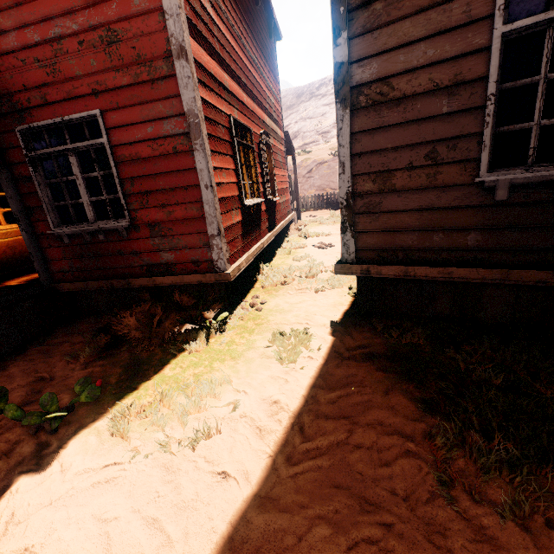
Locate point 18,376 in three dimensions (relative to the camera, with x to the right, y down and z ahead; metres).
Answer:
(-3.12, 1.20, 3.35)

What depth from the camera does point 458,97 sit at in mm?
2480

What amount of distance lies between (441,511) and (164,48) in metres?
4.90

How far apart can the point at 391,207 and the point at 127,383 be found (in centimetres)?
341

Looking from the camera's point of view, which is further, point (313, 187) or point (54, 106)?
point (313, 187)

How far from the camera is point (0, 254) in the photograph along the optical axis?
17.7 ft

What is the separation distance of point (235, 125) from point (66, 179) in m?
2.93

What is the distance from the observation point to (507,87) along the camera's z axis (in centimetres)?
235

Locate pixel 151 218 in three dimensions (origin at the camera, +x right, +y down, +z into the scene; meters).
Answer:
(-1.83, -0.85, 4.04)

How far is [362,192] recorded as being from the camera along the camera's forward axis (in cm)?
314

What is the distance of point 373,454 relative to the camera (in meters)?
1.88

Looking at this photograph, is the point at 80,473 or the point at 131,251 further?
the point at 131,251

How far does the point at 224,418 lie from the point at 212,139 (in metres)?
3.55

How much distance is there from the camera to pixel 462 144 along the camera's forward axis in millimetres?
2576

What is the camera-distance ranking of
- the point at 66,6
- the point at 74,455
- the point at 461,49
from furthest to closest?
the point at 66,6 > the point at 461,49 > the point at 74,455

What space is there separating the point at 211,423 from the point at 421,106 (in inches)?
135

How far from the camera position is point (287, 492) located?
169cm

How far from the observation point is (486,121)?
2408 millimetres

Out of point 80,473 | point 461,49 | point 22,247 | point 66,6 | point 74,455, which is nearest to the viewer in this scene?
point 80,473

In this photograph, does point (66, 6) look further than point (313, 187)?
No

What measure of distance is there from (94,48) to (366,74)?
3.34 m

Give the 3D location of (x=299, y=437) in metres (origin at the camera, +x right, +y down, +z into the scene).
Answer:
(0.16, 1.18, 2.04)

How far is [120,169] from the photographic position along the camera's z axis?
12.8 ft
